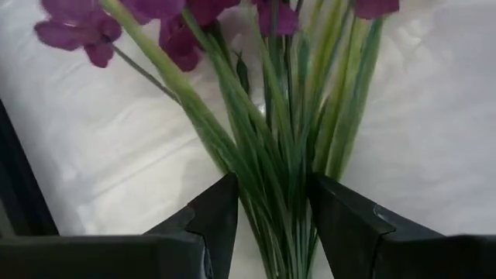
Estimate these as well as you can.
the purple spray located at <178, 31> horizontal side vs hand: left
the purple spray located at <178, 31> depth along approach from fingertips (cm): 3
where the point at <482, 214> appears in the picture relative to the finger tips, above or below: below
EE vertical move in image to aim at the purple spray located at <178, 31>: up
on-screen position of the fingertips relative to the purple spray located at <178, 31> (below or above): below
